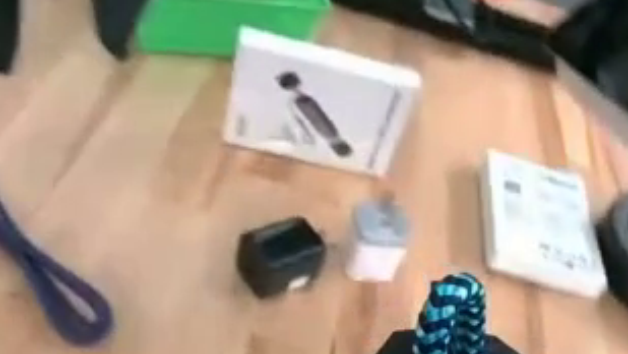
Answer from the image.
Query: If the short stretch and the small dark block at (279, 255) traded places, would the short stretch end up to the right or left of the small dark block at (279, 255)?
Result: left
Query: If the robot visits the small dark block at (279, 255) first and then the short stretch, which way does it travel between them, right or left?
Result: right
Query: If an opening were sized for the white card at (537, 218) but the small dark block at (279, 255) needed to pass through, would it be too narrow or too wide?
Result: too wide
